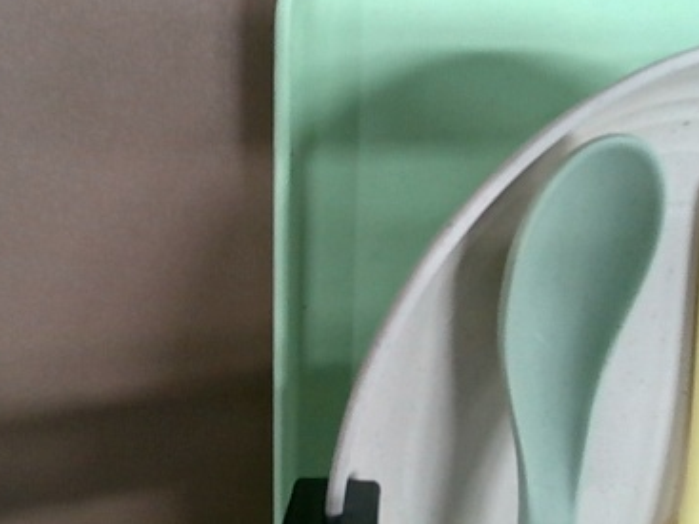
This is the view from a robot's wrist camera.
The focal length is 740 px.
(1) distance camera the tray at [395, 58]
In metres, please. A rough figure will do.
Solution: 0.18m.
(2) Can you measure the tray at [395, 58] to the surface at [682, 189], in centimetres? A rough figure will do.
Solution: 8cm.
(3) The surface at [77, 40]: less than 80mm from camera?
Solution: No.
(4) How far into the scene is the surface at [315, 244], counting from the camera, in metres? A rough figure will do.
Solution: 0.19m.
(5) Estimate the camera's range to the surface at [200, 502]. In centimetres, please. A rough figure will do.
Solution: 20cm.
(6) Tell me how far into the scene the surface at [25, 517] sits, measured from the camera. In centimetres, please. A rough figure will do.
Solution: 19cm.
